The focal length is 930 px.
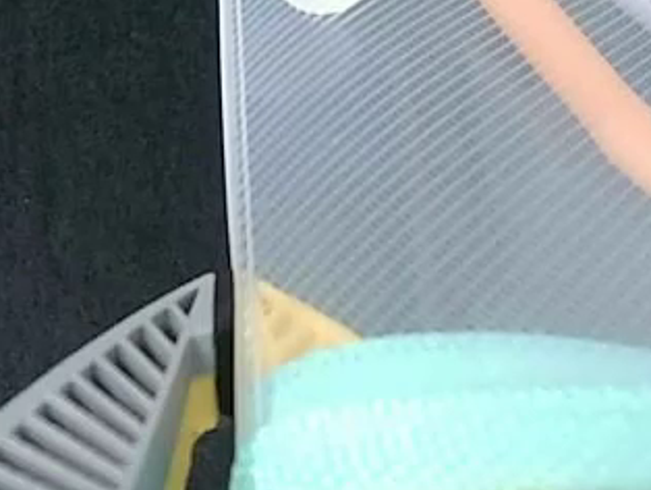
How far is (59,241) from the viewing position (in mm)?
270

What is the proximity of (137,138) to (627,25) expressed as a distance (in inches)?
5.37

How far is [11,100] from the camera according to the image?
26.3cm

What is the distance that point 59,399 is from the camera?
107 mm

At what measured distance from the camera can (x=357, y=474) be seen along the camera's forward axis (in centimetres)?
9.4

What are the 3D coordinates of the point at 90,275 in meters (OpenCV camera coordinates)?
(-0.068, 0.009, 0.272)

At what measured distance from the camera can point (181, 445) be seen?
116 mm

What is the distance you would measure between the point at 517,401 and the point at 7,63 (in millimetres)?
208

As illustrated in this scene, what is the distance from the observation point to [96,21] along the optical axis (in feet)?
0.850

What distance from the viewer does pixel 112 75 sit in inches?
10.31

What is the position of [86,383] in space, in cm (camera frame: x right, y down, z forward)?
(-2.8, 1.6, 11.1)

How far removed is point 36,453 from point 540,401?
0.171 feet

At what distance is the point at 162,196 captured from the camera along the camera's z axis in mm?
268

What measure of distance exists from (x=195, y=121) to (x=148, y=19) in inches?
1.25

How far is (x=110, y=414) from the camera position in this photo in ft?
0.354

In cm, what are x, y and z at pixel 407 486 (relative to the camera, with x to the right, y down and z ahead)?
(0.8, 2.3, 9.3)
